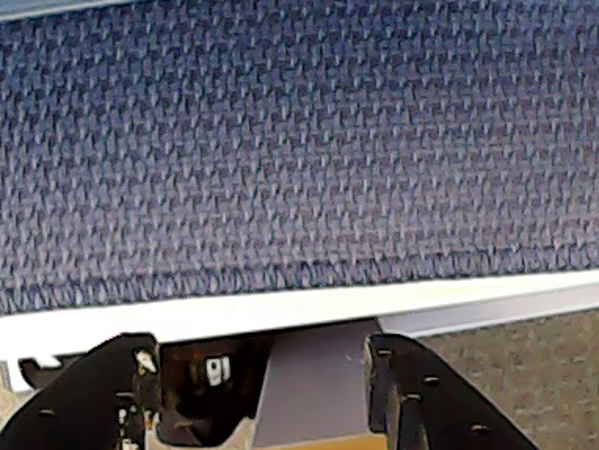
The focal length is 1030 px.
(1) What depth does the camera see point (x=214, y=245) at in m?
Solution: 0.312
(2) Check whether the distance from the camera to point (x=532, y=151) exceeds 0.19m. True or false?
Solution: True.
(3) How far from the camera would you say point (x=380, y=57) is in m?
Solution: 0.304
